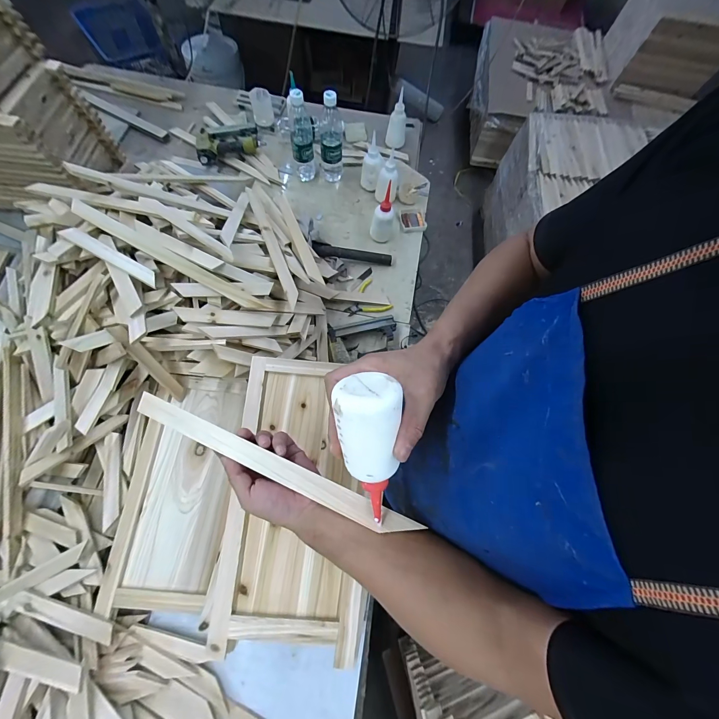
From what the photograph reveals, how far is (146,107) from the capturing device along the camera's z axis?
106.5 centimetres

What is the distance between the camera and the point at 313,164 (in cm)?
95.5

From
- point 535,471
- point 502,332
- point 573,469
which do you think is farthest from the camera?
point 502,332

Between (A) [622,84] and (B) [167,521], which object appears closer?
(B) [167,521]

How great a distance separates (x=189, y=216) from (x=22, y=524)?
65.8 cm

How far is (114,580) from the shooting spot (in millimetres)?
555

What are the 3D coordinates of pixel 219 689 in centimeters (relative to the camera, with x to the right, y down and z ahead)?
(-23.9, 56.2, 52.8)

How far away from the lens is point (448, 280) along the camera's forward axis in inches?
64.31

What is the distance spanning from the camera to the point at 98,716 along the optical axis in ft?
1.557

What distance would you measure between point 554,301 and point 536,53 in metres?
2.180

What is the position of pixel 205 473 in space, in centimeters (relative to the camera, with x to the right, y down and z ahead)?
(-31.3, 23.2, 62.9)

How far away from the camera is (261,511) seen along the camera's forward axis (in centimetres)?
36.1

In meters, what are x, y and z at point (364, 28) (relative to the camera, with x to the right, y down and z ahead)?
(0.019, -1.388, 1.303)

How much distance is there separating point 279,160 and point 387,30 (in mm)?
823

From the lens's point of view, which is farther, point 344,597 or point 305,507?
point 344,597

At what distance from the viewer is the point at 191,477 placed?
0.627 m

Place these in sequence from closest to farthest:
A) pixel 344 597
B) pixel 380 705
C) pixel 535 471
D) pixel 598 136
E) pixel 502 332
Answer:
1. pixel 535 471
2. pixel 502 332
3. pixel 344 597
4. pixel 380 705
5. pixel 598 136

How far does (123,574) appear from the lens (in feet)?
1.840

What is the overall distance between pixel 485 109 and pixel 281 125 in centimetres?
114.9

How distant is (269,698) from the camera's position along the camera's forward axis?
0.538 metres

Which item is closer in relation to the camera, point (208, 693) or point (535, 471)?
point (535, 471)

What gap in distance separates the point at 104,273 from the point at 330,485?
598mm

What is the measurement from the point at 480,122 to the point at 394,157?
37.96 inches
